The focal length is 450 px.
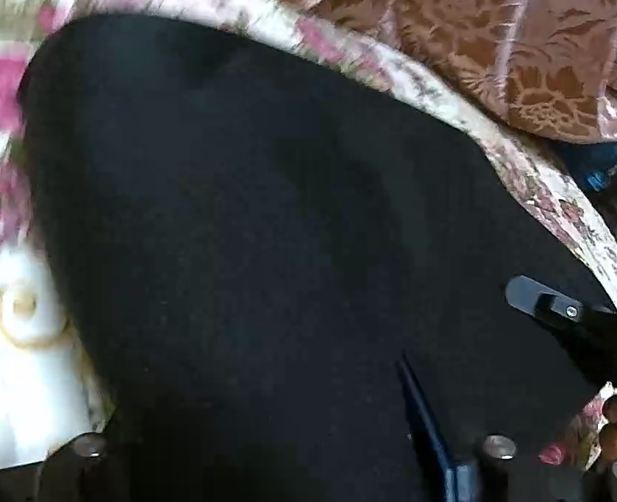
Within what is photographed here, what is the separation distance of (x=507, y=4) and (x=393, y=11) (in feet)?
0.626

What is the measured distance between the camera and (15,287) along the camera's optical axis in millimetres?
132

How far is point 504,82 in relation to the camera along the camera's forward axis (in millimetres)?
700

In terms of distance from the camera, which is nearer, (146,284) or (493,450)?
(493,450)

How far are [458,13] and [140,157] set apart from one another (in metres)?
0.649

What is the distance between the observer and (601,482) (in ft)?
0.233

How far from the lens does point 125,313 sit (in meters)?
0.119

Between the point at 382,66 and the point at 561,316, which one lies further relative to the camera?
the point at 382,66

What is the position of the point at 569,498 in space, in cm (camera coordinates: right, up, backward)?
(5.2, -4.9, -6.9)

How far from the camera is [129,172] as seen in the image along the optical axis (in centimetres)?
14.3

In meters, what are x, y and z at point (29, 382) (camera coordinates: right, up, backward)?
(-0.086, -0.042, -0.117)

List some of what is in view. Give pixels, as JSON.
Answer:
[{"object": "black pants", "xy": [268, 285]}]

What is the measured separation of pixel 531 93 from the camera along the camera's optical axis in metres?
0.690

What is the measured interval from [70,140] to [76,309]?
6.3cm

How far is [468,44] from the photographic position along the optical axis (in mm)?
654

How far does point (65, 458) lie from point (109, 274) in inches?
2.45

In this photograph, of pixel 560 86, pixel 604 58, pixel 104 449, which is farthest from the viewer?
pixel 560 86

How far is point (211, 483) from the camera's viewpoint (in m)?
0.097
